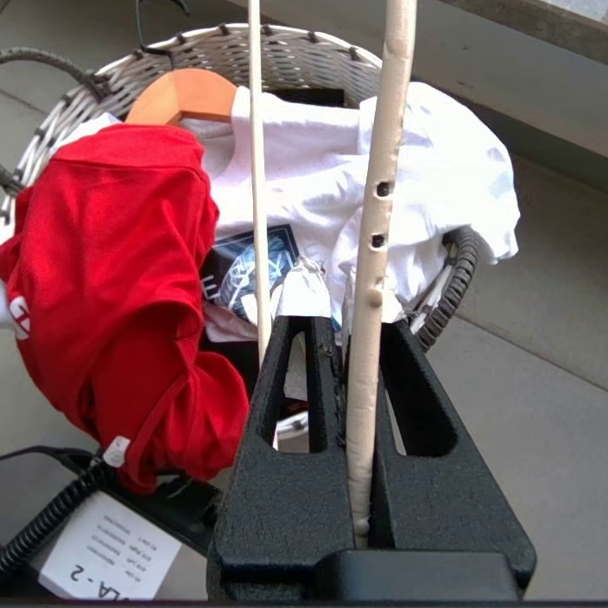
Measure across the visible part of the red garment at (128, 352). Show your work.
True size ≈ 25.5 cm
Endpoints: (83, 138), (155, 475)
Size in the image = sqrt((155 - 83)^2 + (475 - 138)^2) = 345 px
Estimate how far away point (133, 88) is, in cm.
50.8
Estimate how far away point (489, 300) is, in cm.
72.6
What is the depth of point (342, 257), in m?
0.406
